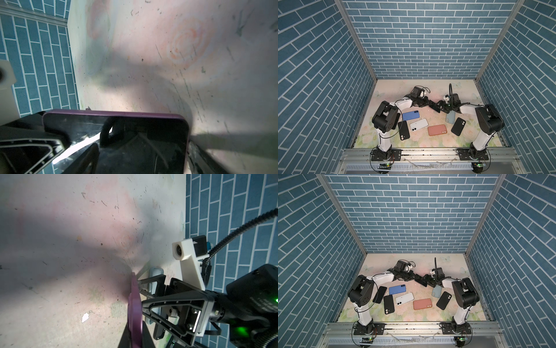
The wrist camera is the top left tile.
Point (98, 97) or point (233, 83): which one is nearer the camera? That would be point (233, 83).
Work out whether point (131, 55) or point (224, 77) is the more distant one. Point (131, 55) is farther.
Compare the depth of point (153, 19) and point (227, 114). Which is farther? Point (153, 19) lies farther out.
